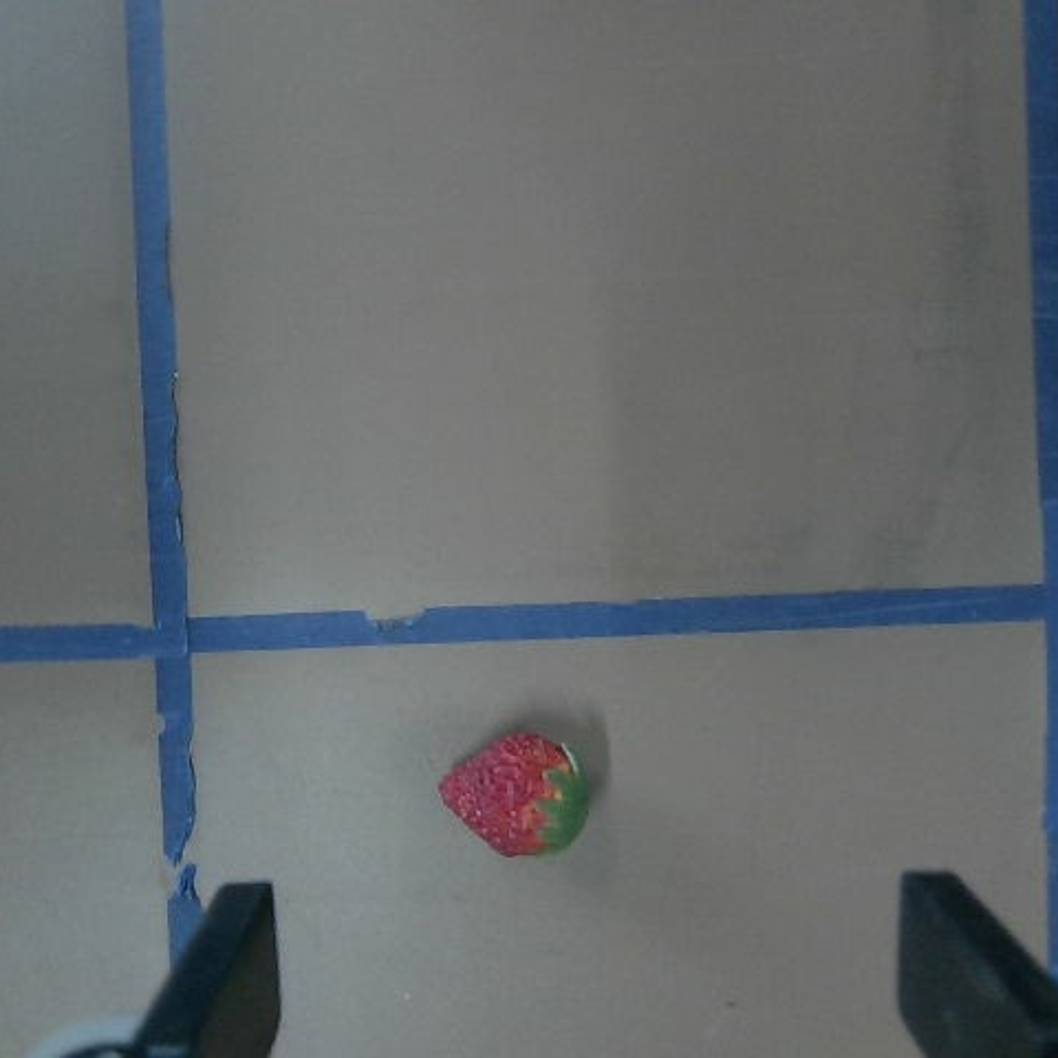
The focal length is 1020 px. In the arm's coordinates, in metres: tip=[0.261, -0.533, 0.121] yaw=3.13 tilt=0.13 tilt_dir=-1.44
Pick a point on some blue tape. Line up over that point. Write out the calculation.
Blue tape: pixel (1021, 600)
Going straight down, the gripper lands at: (564, 768)
Offset right in the image ≈ 0.125 m
Offset up in the image ≈ 0.038 m
Image right, in the arm's axes = (cos(yaw), sin(yaw)) = (cos(3.13), sin(3.13)) = (-1.000, 0.012)
Image up, in the arm's axes = (-sin(yaw), cos(yaw)) = (-0.012, -1.000)
Move = offset right × image right + offset up × image up = 0.125 × (-1.000, 0.012) + 0.038 × (-0.012, -1.000) = (-0.125, -0.036) m
New position = tip + move = (0.261, -0.533) + (-0.125, -0.036) = (0.136, -0.569) m
Length of the move = √((-0.125)² + (-0.036)²) = 0.130 m
Lined up already (within 0.02 m)? 0.130 ≥ 0.02, so no
